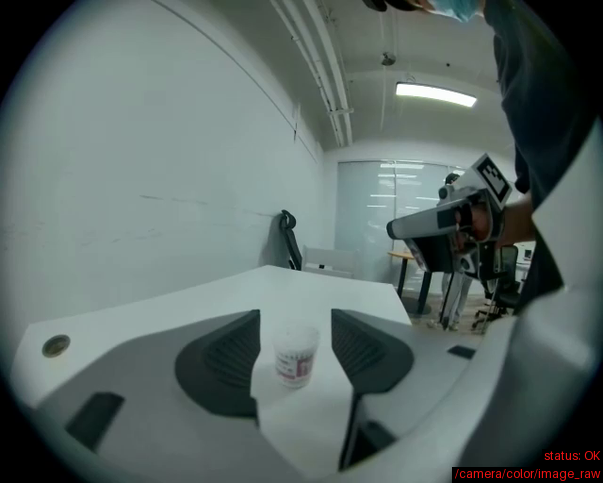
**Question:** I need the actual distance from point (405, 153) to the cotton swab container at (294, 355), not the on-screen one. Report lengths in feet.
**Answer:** 11.2

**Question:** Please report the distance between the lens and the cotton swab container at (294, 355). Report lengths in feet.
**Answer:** 0.4

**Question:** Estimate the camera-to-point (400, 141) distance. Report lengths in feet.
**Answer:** 7.0

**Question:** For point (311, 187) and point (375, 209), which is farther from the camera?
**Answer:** point (375, 209)

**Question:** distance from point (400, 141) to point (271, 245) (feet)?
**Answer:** 10.4

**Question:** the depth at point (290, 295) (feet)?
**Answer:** 1.4

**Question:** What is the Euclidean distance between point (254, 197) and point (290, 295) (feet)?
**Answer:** 2.7

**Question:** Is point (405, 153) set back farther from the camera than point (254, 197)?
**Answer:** yes

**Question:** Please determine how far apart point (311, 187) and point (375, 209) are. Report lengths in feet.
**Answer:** 4.3

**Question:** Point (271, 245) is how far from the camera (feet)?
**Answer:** 4.1

